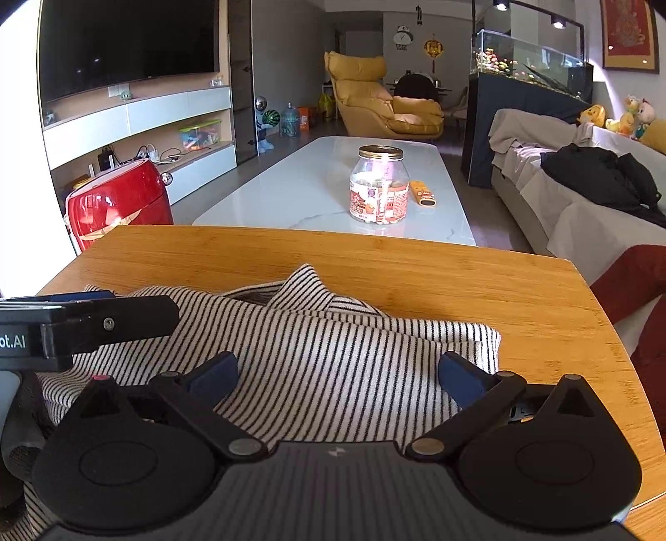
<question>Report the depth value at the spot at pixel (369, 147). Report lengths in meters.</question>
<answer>about 0.567 m</answer>
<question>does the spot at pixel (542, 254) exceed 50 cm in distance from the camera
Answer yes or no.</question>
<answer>yes</answer>
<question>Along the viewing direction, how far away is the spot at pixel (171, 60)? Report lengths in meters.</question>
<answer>about 1.496 m</answer>
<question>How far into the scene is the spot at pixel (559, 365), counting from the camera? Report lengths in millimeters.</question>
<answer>about 166 mm</answer>
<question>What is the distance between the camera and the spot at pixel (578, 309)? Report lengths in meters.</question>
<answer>about 0.209 m</answer>
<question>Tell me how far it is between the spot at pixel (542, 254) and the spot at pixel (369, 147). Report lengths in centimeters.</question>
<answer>about 96.6 cm</answer>
